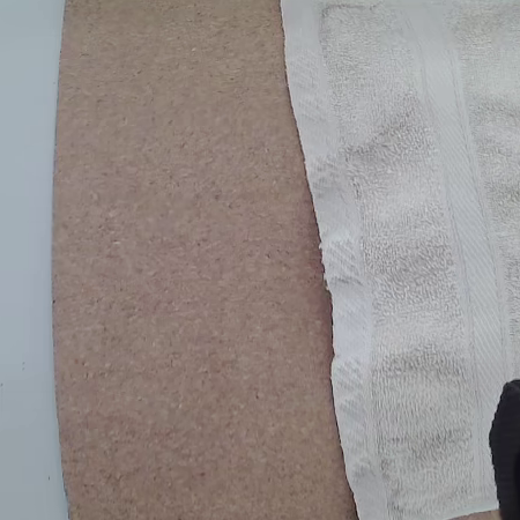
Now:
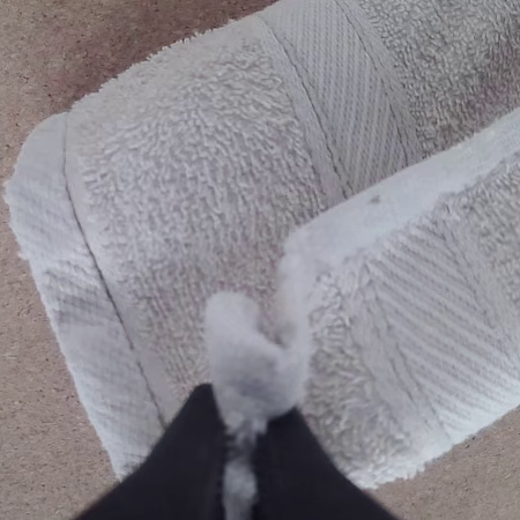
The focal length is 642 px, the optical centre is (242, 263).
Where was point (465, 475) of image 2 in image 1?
out of view
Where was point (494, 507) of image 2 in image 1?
out of view
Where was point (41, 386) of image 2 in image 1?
[321, 453]
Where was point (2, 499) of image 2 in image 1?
out of view
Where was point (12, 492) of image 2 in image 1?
out of view
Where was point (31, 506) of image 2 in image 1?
out of view
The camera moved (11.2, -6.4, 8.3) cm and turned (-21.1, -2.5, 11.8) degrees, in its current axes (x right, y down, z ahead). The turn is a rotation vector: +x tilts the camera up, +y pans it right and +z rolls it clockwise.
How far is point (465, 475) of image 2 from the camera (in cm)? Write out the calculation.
Match in image 1: out of view, so can't triangulate
Estimated depth ≈ 19.3 cm
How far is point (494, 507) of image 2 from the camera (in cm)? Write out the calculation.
Match in image 1: out of view, so can't triangulate
Estimated depth ≈ 19.6 cm
